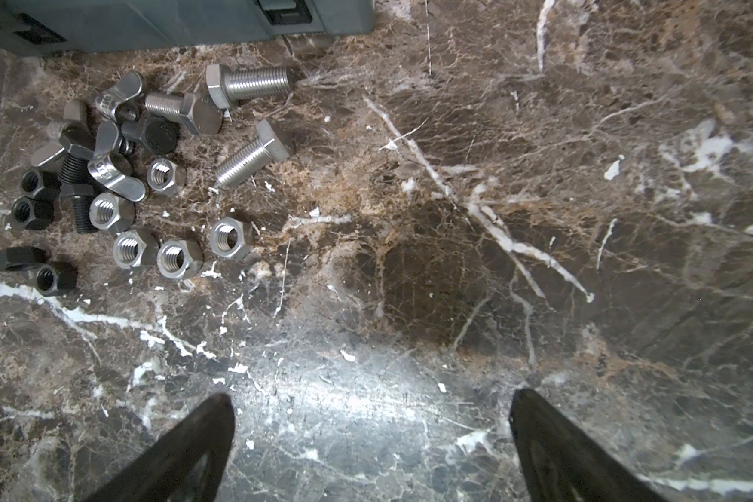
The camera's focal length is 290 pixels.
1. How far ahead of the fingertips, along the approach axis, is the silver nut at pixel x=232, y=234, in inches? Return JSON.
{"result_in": 4.5}
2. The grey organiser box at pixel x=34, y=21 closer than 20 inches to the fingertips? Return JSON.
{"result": true}
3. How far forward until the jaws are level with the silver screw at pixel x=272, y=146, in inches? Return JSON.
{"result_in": 4.5}
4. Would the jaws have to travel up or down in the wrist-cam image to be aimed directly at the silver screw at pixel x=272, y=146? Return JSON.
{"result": "up"}
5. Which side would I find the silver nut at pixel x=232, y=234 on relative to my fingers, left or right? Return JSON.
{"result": "left"}
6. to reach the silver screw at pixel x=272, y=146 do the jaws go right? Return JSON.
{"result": false}
